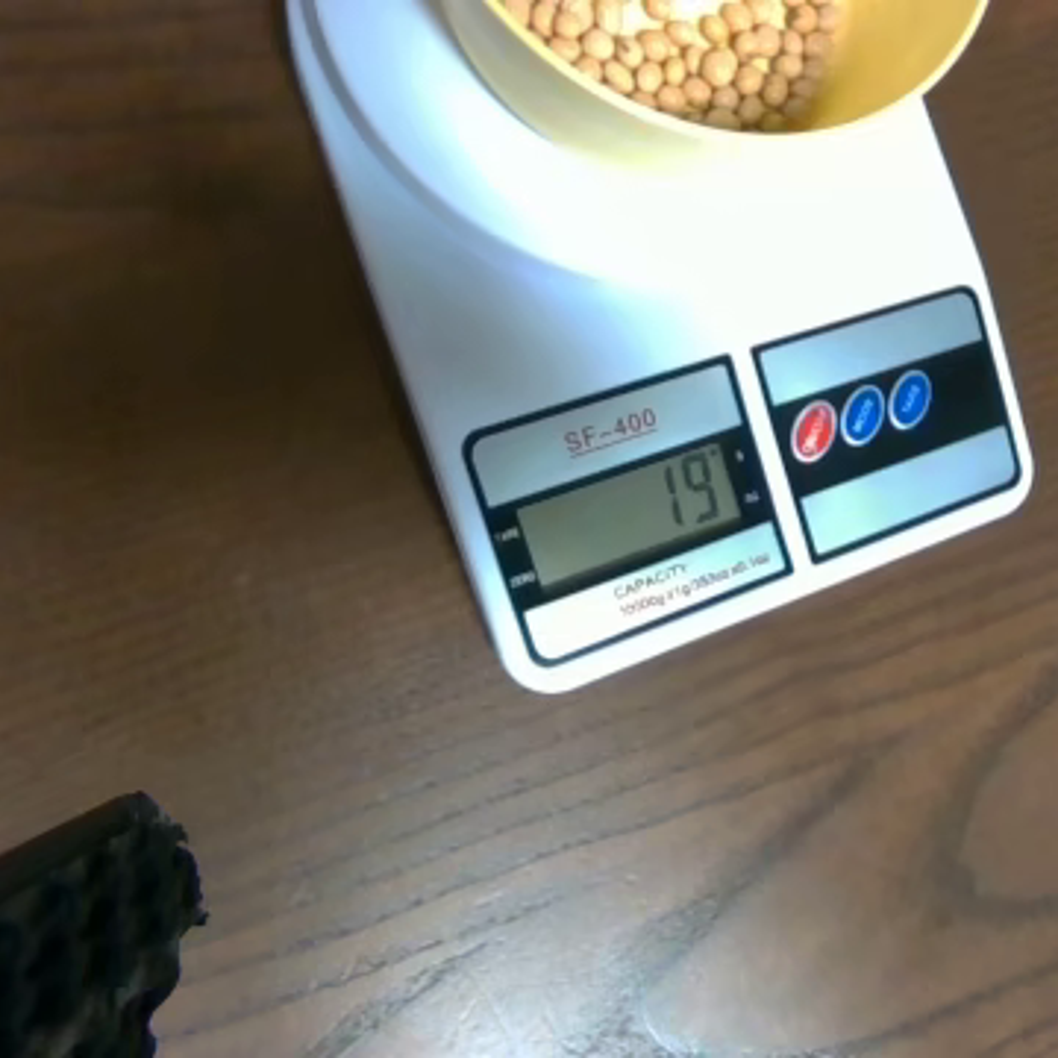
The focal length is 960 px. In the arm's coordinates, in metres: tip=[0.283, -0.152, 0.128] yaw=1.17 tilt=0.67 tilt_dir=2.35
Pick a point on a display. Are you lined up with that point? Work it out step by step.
Display: at (656, 504)
Going straight down, the gripper lands at: (480, 754)
Error right in the image ≈ 0.036 m
Error up in the image ≈ 0.059 m
Image right, in the arm's axes = (cos(yaw), sin(yaw)) = (cos(1.17), sin(1.17)) = (0.390, 0.921)
Image up, in the arm's axes = (-sin(yaw), cos(yaw)) = (-0.921, 0.390)
Move = error right * image right + error up * image up = 0.036 * (0.390, 0.921) + 0.059 * (-0.921, 0.390) = (-0.040, 0.056) m
Target = tip + move = (0.283, -0.152) + (-0.040, 0.056) = (0.243, -0.096) m
Distance to move = sqrt((-0.040)^2 + 0.056^2) = 0.069 m
Lined up (within 0.02 m)? 0.069 >= 0.02, so no
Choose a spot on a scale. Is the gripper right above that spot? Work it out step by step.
Scale: at (700, 351)
Going straight down, the gripper lands at: (480, 754)
Error right in the image ≈ 0.045 m
Error up in the image ≈ 0.095 m
Image right, in the arm's axes = (cos(yaw), sin(yaw)) = (cos(1.17), sin(1.17)) = (0.390, 0.921)
Image up, in the arm's axes = (-sin(yaw), cos(yaw)) = (-0.921, 0.390)
Move = error right * image right + error up * image up = 0.045 * (0.390, 0.921) + 0.095 * (-0.921, 0.390) = (-0.070, 0.078) m
Target = tip + move = (0.283, -0.152) + (-0.070, 0.078) = (0.213, -0.074) m
Distance to move = sqrt((-0.070)^2 + 0.078^2) = 0.105 m
Lined up (within 0.02 m)? 0.105 >= 0.02, so no
